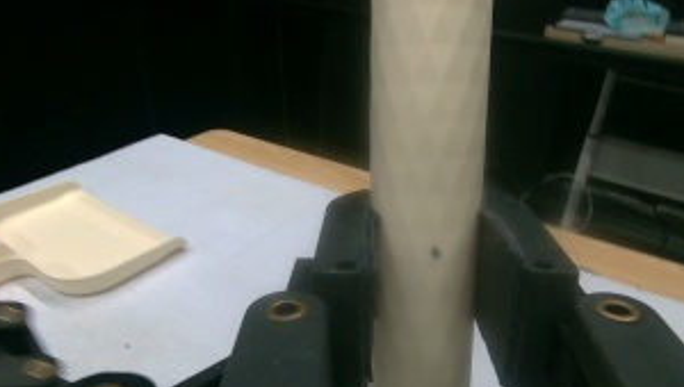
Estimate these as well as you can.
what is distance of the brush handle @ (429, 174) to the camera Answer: 9.0 cm.
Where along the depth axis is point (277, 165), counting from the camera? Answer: 62.7 cm.
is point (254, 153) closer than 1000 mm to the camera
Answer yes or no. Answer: Yes.
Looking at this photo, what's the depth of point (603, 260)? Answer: 45.5 cm.
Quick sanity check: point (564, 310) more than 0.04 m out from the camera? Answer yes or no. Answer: Yes.
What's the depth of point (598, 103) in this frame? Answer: 150.2 cm.
